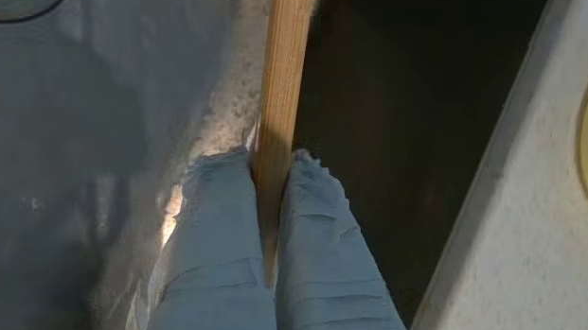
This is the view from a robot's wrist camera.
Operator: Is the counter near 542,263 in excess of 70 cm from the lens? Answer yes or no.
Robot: No
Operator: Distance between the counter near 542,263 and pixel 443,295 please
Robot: Around 7.0 cm
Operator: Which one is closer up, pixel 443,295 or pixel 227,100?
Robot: Pixel 443,295
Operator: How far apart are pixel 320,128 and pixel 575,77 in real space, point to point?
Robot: Around 16.2 cm
